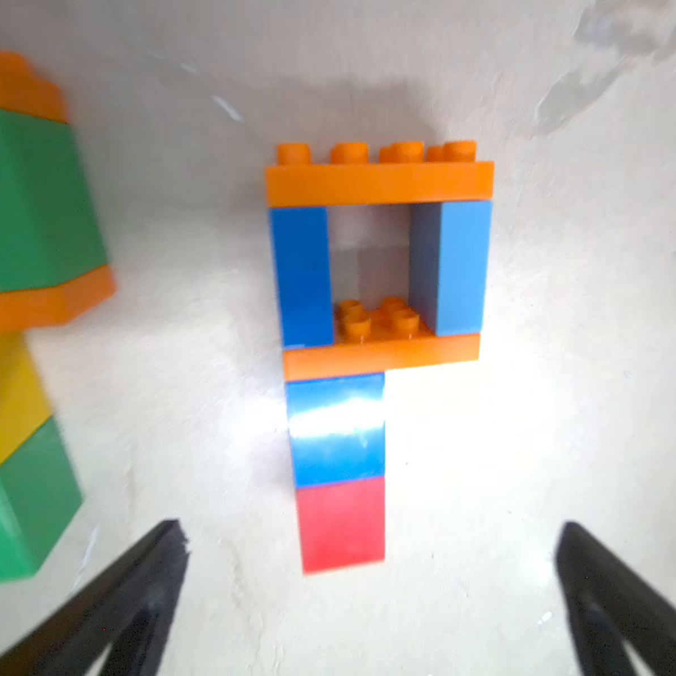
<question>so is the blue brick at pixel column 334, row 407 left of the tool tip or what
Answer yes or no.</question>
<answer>Yes</answer>
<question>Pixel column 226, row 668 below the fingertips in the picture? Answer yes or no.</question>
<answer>Yes</answer>
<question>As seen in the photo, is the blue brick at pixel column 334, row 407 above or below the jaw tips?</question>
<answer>Above</answer>
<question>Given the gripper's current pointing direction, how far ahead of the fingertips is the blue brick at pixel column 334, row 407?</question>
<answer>About 3.4 cm</answer>
